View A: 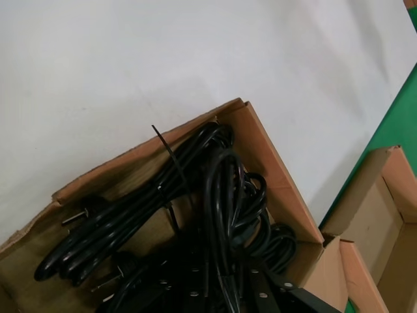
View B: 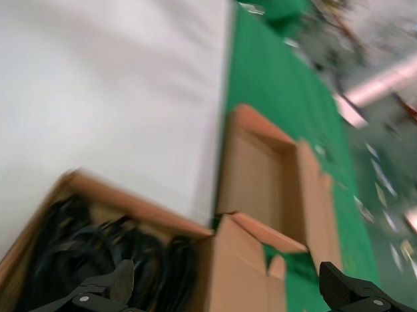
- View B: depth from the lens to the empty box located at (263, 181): 55 centimeters
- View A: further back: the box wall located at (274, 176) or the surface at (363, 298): the surface at (363, 298)
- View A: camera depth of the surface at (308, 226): 28 centimeters
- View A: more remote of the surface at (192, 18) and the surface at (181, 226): the surface at (192, 18)
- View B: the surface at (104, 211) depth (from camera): 29 centimeters
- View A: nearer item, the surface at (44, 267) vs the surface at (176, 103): the surface at (44, 267)
